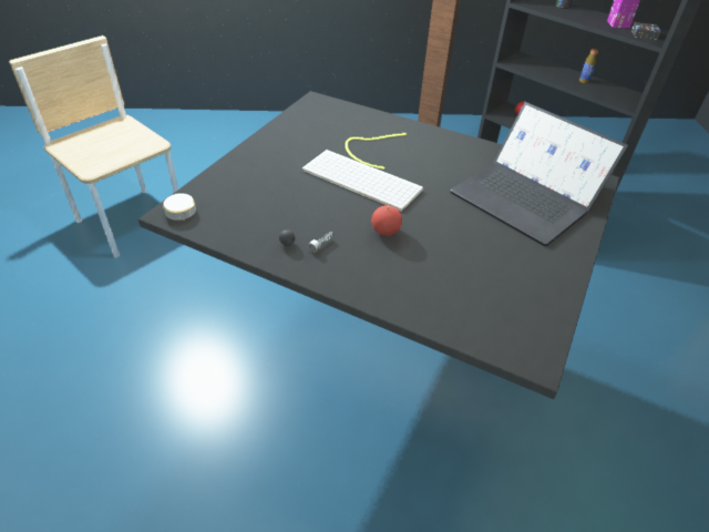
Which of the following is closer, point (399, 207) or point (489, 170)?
point (399, 207)

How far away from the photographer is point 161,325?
7.726ft

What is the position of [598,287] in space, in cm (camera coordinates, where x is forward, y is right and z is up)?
(262.5, 118.0, -10.4)

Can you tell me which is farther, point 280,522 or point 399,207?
point 280,522

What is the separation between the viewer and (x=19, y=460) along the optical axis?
1.891 m

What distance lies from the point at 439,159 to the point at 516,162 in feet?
0.811

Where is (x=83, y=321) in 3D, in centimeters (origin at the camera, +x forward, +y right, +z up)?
(235.2, -117.3, -24.2)

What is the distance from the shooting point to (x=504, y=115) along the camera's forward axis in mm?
2714

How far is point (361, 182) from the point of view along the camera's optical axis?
5.424ft

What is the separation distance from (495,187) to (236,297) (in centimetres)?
133.2

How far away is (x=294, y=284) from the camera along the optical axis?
53.31 inches

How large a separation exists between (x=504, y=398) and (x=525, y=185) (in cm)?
90.5

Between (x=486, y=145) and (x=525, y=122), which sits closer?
(x=525, y=122)

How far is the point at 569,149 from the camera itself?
1.624 m

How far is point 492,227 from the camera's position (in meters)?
1.543

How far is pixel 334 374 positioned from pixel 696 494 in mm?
1358

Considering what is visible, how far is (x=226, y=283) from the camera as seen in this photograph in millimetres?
2555

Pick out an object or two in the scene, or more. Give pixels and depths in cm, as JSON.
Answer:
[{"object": "keyboard", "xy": [363, 180], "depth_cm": 166.2}, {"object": "can", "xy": [180, 207], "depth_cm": 150.0}, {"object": "laptop", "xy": [543, 175], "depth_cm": 167.3}]
